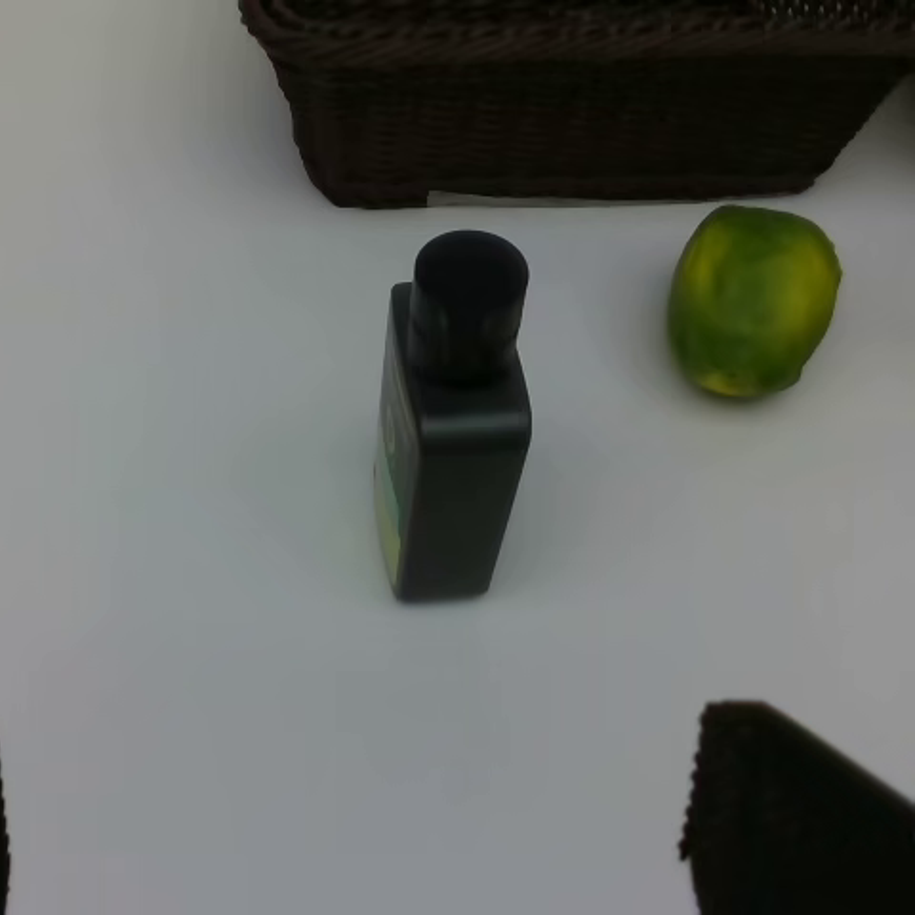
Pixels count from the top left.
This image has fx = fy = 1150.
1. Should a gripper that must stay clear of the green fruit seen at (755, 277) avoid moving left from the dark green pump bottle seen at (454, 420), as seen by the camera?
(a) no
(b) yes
(a)
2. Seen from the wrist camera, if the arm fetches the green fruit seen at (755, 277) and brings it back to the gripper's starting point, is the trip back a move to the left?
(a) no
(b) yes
(b)
